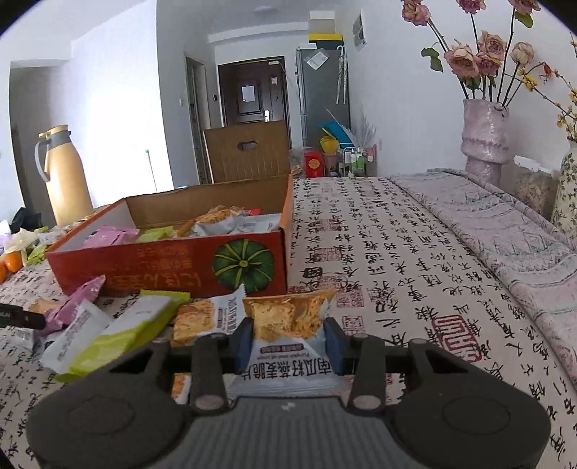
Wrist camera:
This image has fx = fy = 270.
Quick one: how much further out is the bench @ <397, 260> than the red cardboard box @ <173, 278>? The bench @ <397, 260> sits 5.0 cm further back.
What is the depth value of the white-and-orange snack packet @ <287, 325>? About 12.9 cm.
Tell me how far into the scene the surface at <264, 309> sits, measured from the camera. 13.6 cm, roughly.
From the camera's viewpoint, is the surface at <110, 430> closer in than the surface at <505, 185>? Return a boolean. true
